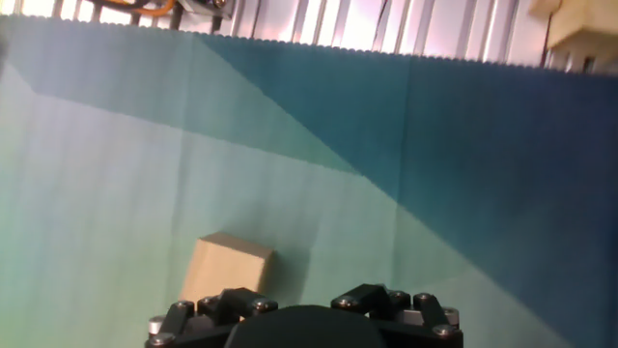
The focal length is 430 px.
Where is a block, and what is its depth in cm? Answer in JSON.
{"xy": [228, 262], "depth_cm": 36.2}
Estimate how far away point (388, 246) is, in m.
0.415
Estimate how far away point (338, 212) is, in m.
0.418
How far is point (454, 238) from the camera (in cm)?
41.3
